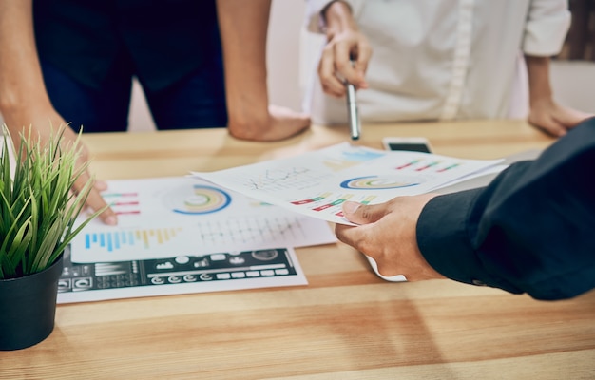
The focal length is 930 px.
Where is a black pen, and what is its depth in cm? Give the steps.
Pixel: (353, 111)
Endpoints: (348, 82), (355, 139)
Size in pixels = sqrt((355 - 348)**2 + (139 - 82)**2) = 57 px
True size ~ 8.7 cm
Depth = focal length * true size / size in pixels = 930 * 8.7 / 57 = 141.9 cm
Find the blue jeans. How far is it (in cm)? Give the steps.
Pixel: (162, 104)
Endpoints: (49, 98), (224, 102)
Size in pixels = sqrt((224 - 49)**2 + (102 - 98)**2) = 175 px
True size ~ 30.6 cm
Depth = focal length * true size / size in pixels = 930 * 30.6 / 175 = 162.6 cm
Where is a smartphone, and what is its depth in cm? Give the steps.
Pixel: (407, 143)
Endpoints: (382, 142), (431, 146)
Size in pixels = sqrt((431 - 382)**2 + (146 - 142)**2) = 49 px
True size ~ 7.8 cm
Depth = focal length * true size / size in pixels = 930 * 7.8 / 49 = 148.0 cm
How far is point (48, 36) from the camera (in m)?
1.503
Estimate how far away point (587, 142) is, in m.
0.852
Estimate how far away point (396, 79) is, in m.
1.603
